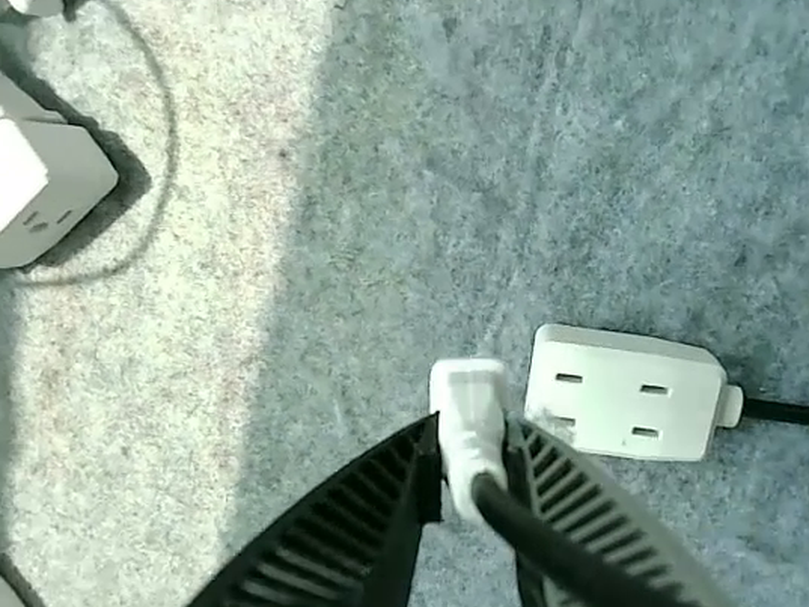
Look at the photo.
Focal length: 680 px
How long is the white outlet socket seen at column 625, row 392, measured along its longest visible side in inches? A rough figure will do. Around 2 inches, longest side.
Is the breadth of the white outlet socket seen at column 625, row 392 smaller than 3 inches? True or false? true
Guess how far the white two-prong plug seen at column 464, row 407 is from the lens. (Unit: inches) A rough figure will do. Around 5 inches.
